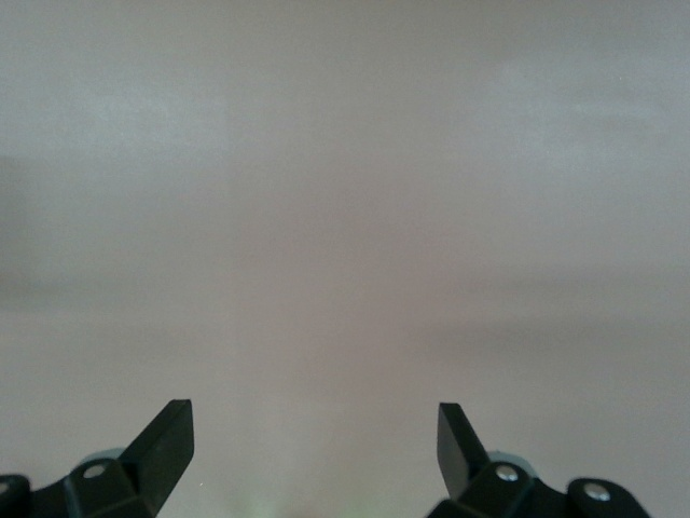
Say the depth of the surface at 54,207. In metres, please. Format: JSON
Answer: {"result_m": 0.561}
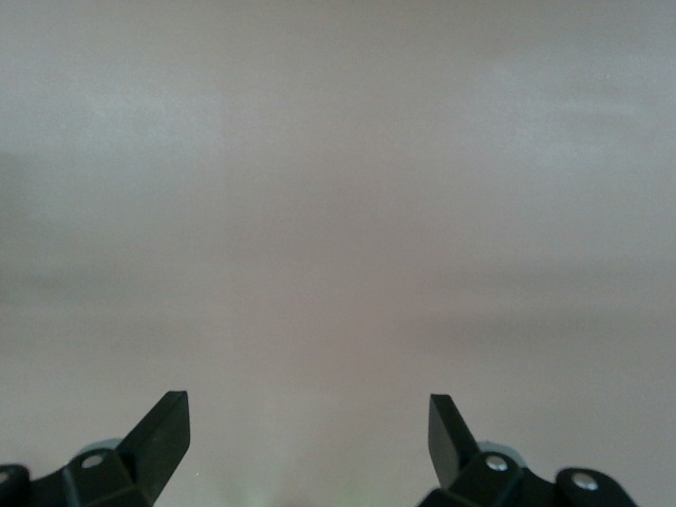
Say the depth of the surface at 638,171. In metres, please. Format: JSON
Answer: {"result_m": 0.547}
